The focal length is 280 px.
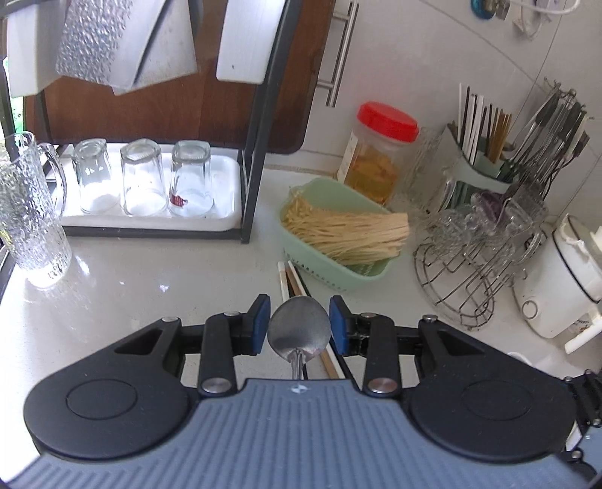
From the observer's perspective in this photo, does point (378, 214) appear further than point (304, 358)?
Yes

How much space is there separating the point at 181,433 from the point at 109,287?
28.0cm

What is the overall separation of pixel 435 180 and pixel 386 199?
0.284 ft

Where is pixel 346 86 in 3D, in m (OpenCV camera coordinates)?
(0.070, -0.226, 0.380)

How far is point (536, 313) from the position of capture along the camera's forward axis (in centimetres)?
34.2

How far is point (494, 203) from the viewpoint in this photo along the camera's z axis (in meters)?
0.324

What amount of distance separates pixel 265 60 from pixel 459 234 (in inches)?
12.35

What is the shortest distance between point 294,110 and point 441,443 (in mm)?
352

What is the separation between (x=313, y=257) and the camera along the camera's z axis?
11.33 inches

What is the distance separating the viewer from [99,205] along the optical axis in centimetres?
29.8

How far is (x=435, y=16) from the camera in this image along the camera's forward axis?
29.2 centimetres

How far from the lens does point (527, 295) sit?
0.379 metres

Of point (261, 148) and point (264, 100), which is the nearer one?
point (264, 100)

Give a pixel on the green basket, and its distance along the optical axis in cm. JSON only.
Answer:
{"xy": [339, 277], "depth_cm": 28.9}

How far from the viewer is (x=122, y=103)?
262mm

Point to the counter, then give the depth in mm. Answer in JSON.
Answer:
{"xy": [132, 286], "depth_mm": 264}

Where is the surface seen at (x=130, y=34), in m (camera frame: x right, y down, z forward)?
(-0.142, -0.168, 0.157)

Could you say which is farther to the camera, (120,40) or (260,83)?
(260,83)

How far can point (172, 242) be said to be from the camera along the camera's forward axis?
0.318 metres
